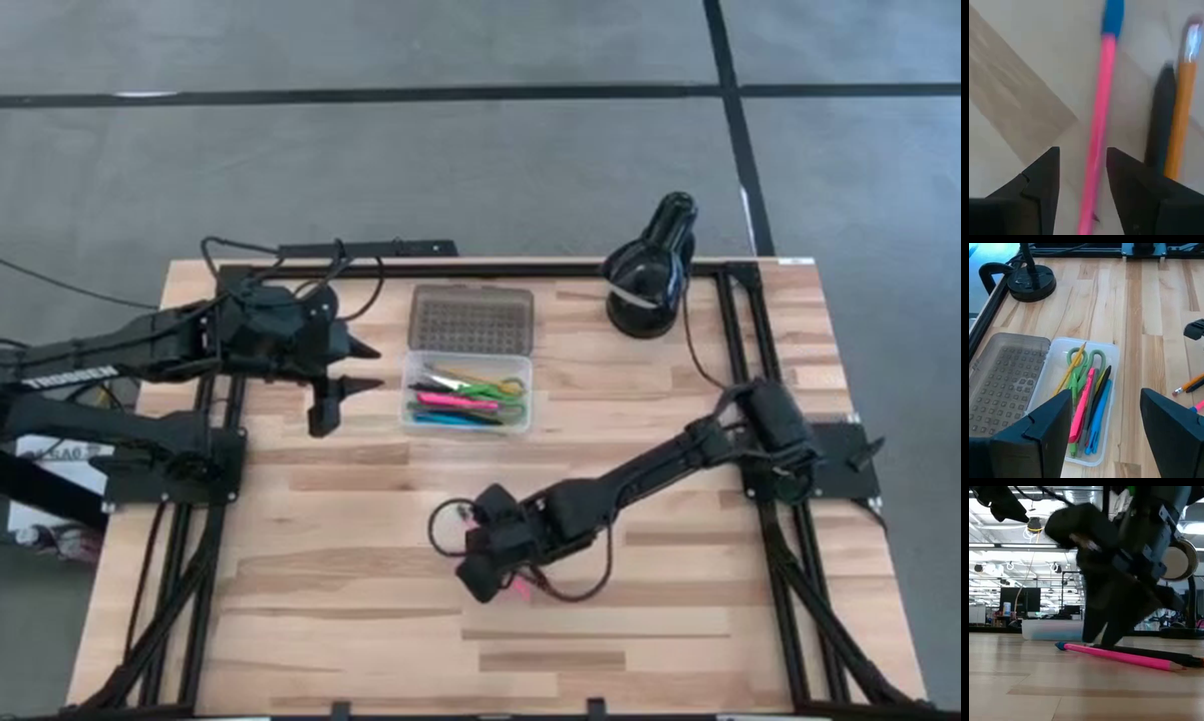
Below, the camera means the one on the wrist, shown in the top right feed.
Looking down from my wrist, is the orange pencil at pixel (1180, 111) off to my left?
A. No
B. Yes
A
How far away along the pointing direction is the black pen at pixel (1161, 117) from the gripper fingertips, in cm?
0.7 centimeters.
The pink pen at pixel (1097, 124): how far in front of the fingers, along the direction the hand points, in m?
0.016 meters.
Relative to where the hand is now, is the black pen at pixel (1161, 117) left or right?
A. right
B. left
A
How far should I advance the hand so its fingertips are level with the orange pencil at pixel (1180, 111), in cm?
0.5 centimeters.
